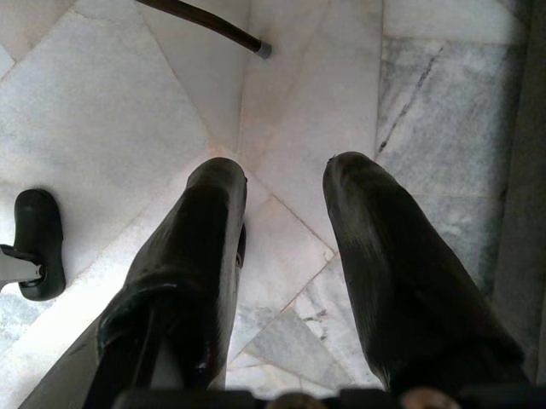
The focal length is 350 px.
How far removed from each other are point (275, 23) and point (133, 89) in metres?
0.28

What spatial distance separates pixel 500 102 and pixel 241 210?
0.75m

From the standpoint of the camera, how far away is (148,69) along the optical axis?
2.025 ft

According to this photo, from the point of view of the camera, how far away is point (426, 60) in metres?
0.65

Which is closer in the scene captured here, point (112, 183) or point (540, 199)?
point (540, 199)

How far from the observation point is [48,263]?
0.61m

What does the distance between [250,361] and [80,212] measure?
0.43 m

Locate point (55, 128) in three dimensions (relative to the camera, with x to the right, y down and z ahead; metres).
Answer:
(-0.390, -0.133, 0.619)

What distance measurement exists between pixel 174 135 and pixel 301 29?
0.30 metres

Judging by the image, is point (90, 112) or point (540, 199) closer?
point (540, 199)

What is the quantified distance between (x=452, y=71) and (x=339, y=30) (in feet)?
0.76

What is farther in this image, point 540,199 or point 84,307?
point 84,307

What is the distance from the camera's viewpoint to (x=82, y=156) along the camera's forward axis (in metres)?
0.62

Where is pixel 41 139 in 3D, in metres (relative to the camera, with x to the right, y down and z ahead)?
(-0.414, -0.113, 0.619)

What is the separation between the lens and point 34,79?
0.61 m

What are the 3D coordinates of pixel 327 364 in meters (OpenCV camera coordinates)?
(0.110, 0.321, 0.676)

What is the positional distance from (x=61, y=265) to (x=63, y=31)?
0.42 meters

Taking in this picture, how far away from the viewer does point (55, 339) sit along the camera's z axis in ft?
2.13

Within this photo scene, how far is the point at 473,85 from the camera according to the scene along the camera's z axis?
0.66 m

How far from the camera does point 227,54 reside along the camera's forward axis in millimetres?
621

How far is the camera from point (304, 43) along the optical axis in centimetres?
63.0
